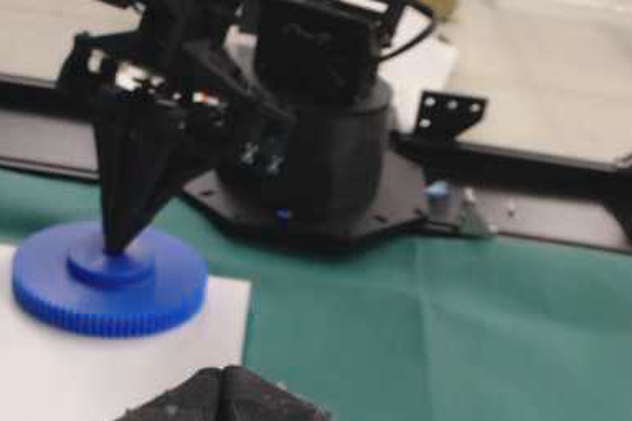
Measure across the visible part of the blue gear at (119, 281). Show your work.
True span ≈ 11.3 cm
Edge pixels: (14, 269), (203, 291)
Span in the image = √((203 − 14)² + (291 − 269)²) = 190 px
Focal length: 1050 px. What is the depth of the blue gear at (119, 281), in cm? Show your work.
Depth = focal length × true span ÷ span in the image = 1050 × 11.3 ÷ 190 = 62.4 cm
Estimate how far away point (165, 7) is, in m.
0.518
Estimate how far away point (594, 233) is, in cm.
80.6
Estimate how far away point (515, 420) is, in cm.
58.9
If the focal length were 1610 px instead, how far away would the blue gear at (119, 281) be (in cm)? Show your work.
Depth = focal length × true span ÷ span in the image = 1610 × 11.3 ÷ 190 = 95.8 cm
